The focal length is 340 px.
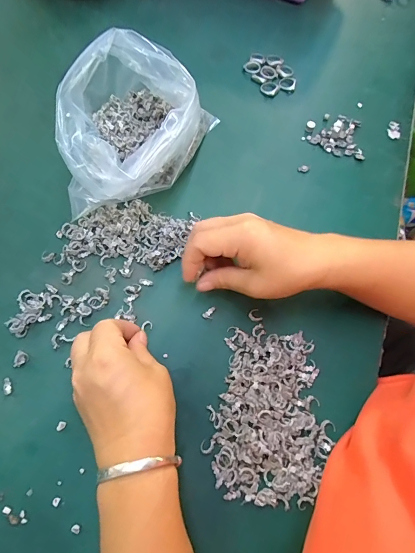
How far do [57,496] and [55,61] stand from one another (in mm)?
500

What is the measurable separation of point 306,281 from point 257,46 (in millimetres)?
377

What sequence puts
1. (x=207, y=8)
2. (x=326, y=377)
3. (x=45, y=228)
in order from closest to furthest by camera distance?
(x=326, y=377) → (x=45, y=228) → (x=207, y=8)

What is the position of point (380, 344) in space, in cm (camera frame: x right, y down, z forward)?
(16.4, 6.4, 32.6)

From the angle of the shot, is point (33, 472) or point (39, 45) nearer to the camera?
point (33, 472)

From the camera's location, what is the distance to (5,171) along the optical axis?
38.3 cm

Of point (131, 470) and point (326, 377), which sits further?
point (326, 377)

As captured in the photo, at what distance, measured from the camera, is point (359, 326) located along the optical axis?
0.331 metres

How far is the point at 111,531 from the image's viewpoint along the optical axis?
20.2 centimetres

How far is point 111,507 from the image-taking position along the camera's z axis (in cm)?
20.7

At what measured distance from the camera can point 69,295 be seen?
1.075 ft

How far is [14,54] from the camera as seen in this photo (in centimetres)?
45.8

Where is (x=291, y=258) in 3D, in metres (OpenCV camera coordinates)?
(0.066, -0.014, 0.271)

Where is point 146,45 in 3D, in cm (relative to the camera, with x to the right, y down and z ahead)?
(-5.8, -21.9, 32.6)

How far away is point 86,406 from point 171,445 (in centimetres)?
6.2

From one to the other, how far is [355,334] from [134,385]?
0.216m

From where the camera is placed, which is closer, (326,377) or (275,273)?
(275,273)

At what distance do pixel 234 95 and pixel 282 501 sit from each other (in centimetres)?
45.1

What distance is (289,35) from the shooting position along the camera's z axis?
48.3cm

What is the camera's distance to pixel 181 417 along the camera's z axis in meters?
0.293

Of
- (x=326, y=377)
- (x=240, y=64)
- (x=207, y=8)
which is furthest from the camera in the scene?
(x=207, y=8)

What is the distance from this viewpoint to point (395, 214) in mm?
386

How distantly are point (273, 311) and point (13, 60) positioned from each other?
0.469 meters
